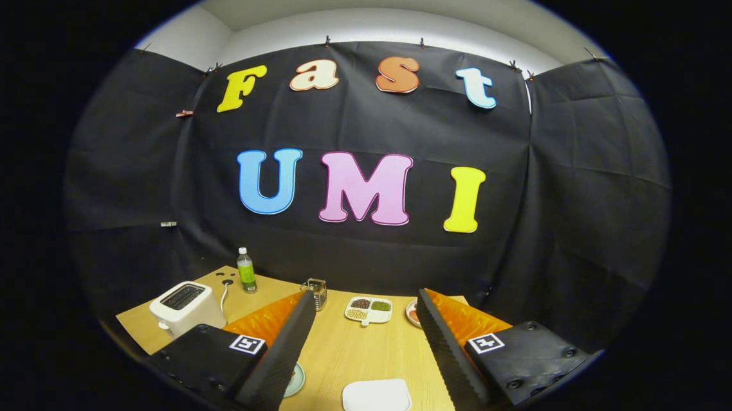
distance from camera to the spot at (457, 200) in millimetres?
799 millimeters
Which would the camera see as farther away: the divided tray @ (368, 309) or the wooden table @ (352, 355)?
the divided tray
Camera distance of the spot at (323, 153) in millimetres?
814 millimeters
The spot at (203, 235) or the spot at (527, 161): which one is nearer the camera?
the spot at (527, 161)
